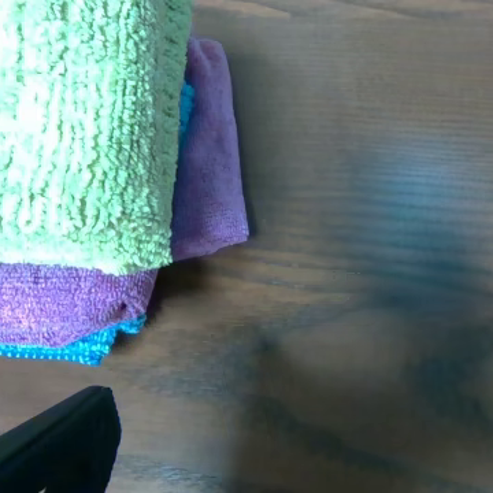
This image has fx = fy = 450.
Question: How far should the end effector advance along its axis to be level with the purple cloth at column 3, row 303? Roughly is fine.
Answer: 3 cm.

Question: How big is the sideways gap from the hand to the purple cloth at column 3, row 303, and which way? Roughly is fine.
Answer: Approximately 9 cm to the left.

